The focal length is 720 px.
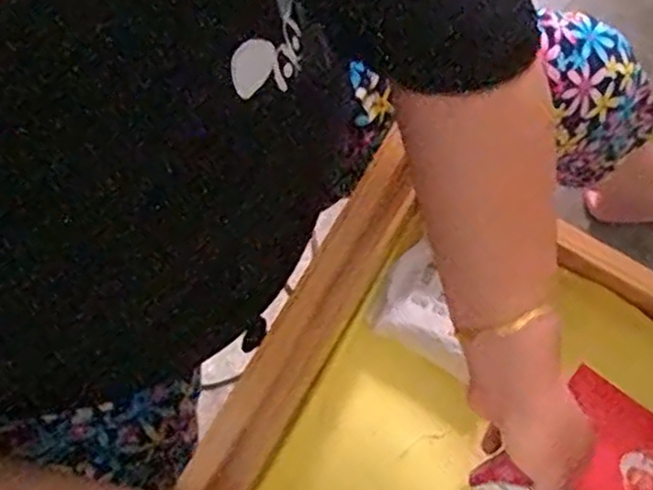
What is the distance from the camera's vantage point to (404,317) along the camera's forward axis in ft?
1.750

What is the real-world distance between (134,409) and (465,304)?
0.242m

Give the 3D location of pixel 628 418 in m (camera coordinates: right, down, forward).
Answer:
(0.228, 0.131, 0.530)

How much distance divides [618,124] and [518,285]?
33.6cm

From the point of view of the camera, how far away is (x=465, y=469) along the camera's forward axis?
0.558 m

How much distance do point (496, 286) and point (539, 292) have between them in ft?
0.077

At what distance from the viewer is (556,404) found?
415 mm

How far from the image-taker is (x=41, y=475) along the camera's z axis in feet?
1.290

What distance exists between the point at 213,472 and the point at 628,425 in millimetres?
307

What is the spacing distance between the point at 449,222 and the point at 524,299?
0.191 ft

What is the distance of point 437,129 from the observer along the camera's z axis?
14.86 inches

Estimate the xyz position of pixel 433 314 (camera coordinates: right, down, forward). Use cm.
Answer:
(8.0, 5.2, 52.7)

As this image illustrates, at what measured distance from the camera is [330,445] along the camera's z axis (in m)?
0.547

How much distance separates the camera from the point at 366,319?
56.5cm

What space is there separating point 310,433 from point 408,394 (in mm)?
81

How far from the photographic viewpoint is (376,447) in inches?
21.97

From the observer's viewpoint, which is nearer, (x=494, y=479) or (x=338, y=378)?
(x=494, y=479)

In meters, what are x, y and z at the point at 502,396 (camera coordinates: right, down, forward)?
(0.103, 0.088, 0.412)

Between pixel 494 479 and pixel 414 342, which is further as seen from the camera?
pixel 414 342

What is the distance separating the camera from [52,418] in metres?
0.464
